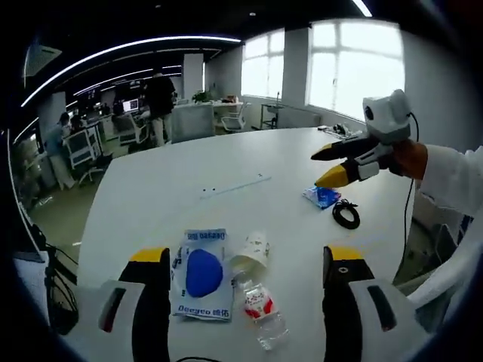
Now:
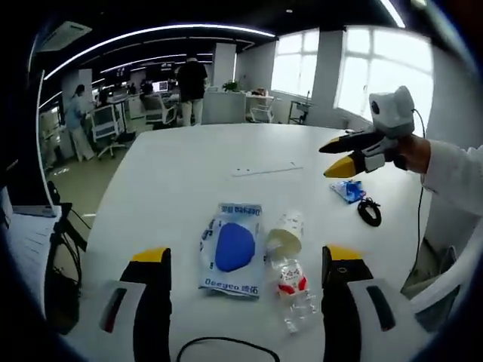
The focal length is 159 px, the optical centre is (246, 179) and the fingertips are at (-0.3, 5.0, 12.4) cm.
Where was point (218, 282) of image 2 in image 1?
[191, 308]
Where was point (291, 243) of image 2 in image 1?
[255, 266]
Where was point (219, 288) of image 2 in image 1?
[192, 314]
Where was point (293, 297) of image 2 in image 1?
[261, 320]
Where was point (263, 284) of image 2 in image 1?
[234, 307]
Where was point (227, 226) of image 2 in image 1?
[194, 253]
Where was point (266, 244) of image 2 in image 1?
[232, 269]
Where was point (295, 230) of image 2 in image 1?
[258, 253]
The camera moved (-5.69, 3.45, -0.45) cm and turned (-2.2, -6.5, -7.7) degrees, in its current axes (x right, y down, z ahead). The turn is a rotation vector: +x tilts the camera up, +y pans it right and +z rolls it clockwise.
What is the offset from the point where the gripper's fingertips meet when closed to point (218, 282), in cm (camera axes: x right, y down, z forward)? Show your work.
Same point in image 1: (191, 308)
Lens distortion: too large to triangulate
Depth ≈ 22.5 cm
Right of the camera ≈ -4.8 cm
Down from the camera ≈ 17.4 cm
Offset = (right, down, depth) - fingertips = (-4.8, 17.4, 22.5) - (-0.3, 5.0, 12.4) = (-4.5, 12.4, 10.1) cm
Would closing now pinch that exact spot? no
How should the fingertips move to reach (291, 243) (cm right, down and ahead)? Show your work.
Same point in image 1: (255, 266)
Lens distortion: too large to triangulate
Depth ≈ 26.3 cm
Right of the camera ≈ 8.1 cm
Down from the camera ≈ 11.5 cm
Offset = (right, down, depth) - fingertips = (8.1, 11.5, 26.3) - (-0.3, 5.0, 12.4) = (8.4, 6.5, 13.9) cm
Would closing now pinch that exact spot? no
